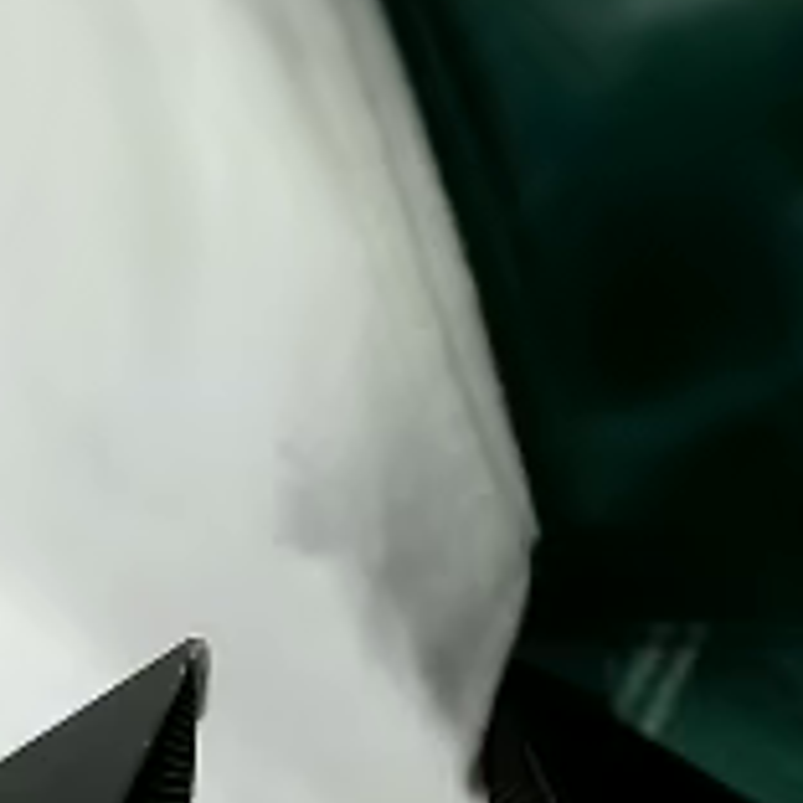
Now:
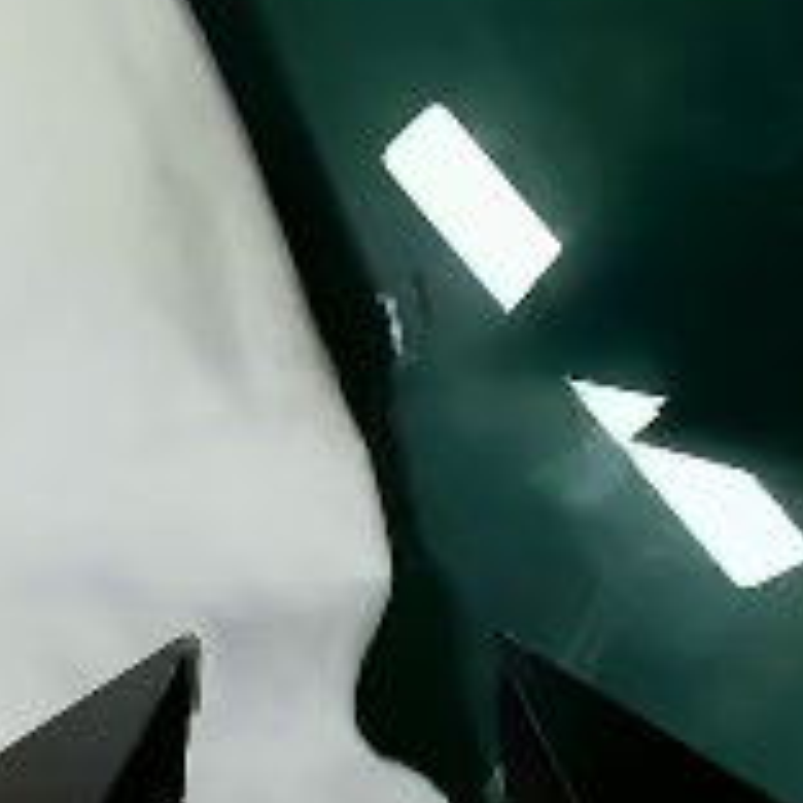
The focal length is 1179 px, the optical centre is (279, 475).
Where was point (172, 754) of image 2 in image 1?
on the gripper
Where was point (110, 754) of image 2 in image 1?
on the gripper
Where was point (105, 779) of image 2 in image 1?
on the gripper
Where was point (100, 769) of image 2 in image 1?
on the gripper
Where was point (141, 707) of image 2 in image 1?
on the gripper
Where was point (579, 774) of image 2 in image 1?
on the gripper
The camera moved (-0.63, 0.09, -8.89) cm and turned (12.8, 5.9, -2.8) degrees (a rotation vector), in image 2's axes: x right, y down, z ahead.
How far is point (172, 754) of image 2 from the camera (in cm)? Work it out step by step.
Match in image 1: it moves with the camera, so can't triangulate
Estimated depth ≈ 15.1 cm
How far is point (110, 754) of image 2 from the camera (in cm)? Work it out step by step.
Match in image 1: it moves with the camera, so can't triangulate
Estimated depth ≈ 12.8 cm
